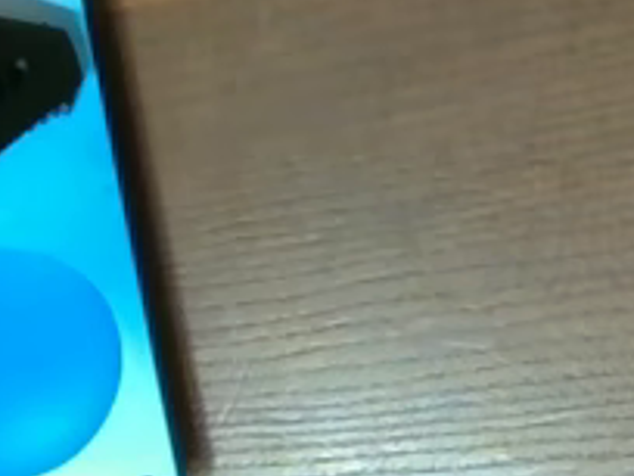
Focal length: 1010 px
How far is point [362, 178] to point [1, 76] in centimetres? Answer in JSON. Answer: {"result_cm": 9.3}
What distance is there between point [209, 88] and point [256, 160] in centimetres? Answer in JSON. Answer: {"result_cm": 2.3}
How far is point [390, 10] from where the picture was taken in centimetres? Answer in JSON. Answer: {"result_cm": 25.9}
